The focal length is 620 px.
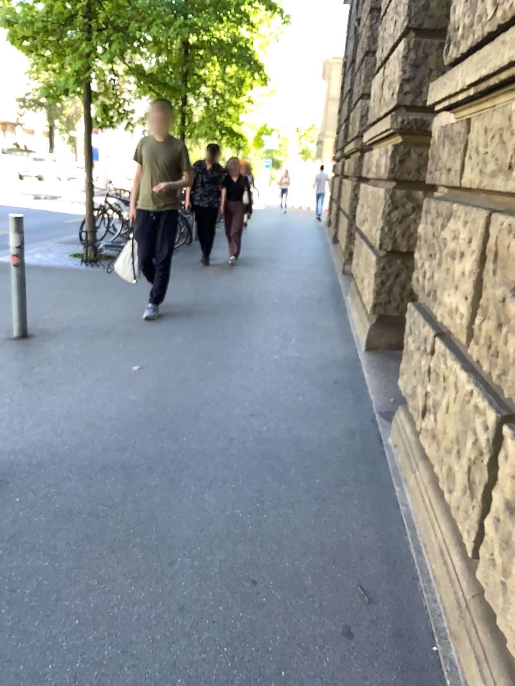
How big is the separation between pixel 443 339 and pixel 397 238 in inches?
96.0

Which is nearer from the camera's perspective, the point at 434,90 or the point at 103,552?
the point at 103,552

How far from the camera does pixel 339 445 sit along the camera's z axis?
3.19 meters

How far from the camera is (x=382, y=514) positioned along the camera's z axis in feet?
8.42

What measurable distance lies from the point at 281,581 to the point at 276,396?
5.81 feet

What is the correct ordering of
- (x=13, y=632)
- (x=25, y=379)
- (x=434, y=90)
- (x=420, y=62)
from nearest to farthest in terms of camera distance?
(x=13, y=632), (x=434, y=90), (x=25, y=379), (x=420, y=62)

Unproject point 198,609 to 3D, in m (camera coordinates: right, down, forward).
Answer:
(-0.19, 0.85, 1.96)

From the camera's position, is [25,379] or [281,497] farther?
[25,379]

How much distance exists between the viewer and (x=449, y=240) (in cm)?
234

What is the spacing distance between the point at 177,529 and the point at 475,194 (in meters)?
1.62

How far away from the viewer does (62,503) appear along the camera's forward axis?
2.51 metres

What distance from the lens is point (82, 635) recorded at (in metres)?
1.82

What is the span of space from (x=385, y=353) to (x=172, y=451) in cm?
234

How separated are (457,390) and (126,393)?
2248 mm

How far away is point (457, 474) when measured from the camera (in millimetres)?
1961

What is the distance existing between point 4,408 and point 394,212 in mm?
3061

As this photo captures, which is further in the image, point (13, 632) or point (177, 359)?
point (177, 359)

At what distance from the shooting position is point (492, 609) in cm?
155

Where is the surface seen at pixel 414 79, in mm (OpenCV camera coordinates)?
(1084, -1820, 4303)

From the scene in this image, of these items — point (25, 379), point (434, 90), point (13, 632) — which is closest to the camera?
point (13, 632)

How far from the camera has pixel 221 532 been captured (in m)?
2.39

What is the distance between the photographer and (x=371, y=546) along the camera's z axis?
235 centimetres

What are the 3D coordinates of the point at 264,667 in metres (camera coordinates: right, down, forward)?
(0.02, 0.91, 1.74)
